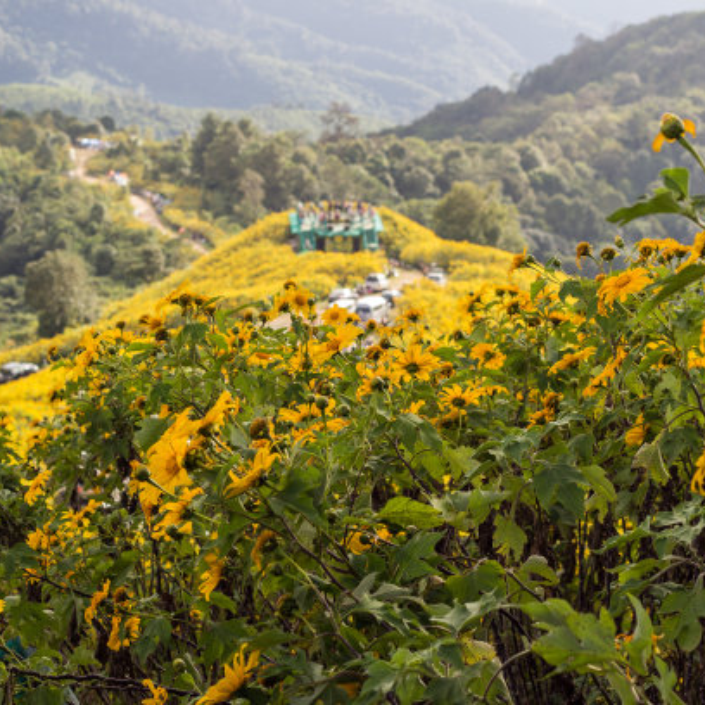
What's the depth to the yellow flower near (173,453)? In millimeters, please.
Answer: 1343
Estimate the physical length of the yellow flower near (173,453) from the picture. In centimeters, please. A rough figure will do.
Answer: 10
